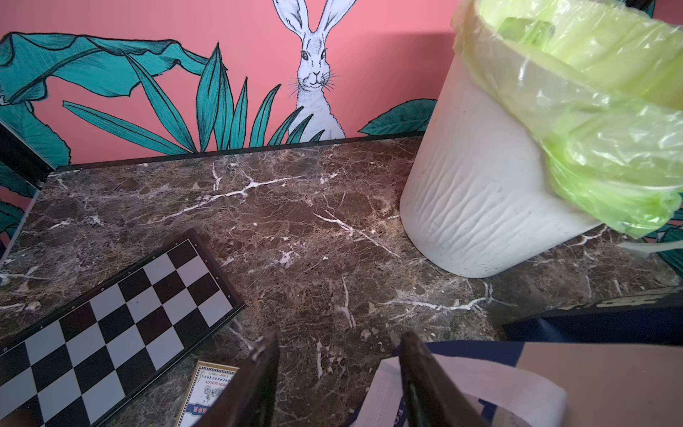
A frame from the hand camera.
The checkerboard card doesn't move. Which way, right or left, does the white ribbed bin located at (485, 215) need to travel in the image to reach it? Return JSON.
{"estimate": "left"}
Within the camera frame, is the checkerboard card situated up or down from the white ribbed bin located at (485, 215)? Return JSON.
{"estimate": "down"}
